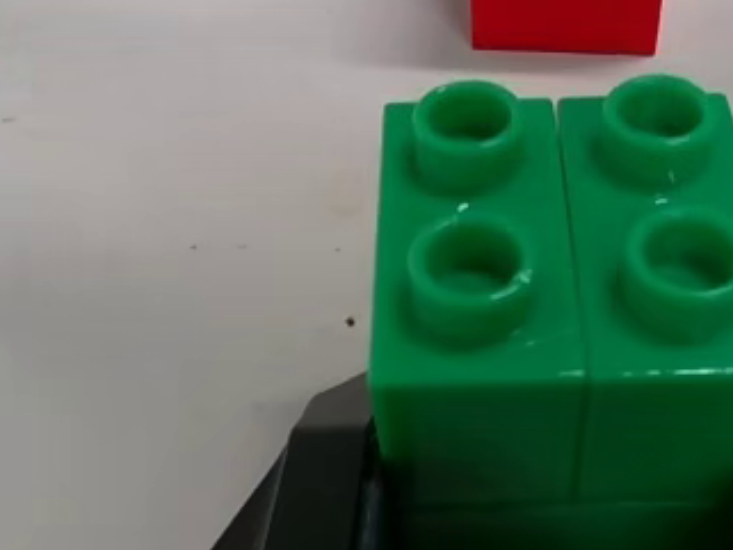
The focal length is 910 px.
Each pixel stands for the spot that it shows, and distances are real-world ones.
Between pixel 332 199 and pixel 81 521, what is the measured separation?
5.8 cm

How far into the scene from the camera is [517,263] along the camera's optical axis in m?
0.072

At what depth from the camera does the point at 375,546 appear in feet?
0.226

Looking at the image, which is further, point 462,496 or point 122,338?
point 122,338

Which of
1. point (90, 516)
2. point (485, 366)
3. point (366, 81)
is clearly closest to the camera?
point (485, 366)

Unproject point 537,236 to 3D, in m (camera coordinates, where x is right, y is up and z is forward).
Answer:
(0.015, 0.003, 0.076)

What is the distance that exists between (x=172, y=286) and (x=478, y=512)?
0.062m

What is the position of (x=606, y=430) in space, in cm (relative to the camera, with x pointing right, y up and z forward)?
(1.9, -1.2, 7.0)

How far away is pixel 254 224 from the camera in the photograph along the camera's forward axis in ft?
0.439

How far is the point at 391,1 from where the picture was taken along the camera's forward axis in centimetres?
17.4

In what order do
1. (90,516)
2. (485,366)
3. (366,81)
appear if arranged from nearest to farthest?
(485,366), (90,516), (366,81)

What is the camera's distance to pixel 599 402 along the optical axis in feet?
0.222

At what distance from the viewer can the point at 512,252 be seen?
0.238 ft

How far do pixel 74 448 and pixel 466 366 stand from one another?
2.37 inches

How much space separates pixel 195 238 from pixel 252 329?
0.069ft

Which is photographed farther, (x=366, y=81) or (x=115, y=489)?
(x=366, y=81)

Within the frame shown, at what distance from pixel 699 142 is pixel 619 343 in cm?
2.2

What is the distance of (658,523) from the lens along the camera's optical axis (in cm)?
8.0

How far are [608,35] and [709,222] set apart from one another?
86mm

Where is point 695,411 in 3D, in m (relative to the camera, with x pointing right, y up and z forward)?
(0.026, -0.011, 0.068)

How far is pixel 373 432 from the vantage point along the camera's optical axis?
3.17 inches

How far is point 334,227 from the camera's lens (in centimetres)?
13.2

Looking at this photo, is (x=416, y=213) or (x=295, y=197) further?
(x=295, y=197)
